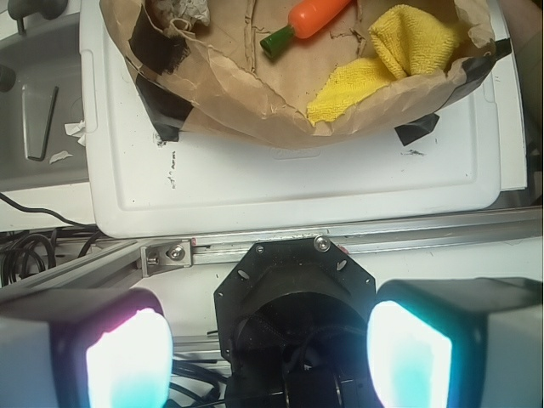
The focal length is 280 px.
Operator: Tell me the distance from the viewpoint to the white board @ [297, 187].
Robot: 28.8 centimeters
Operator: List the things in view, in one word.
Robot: carrot,cloth,bag,lid,tape,cables
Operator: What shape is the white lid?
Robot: The white lid is a rectangle with rounded corners.
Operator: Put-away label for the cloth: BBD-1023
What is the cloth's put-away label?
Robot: The cloth's put-away label is BBD-1023.
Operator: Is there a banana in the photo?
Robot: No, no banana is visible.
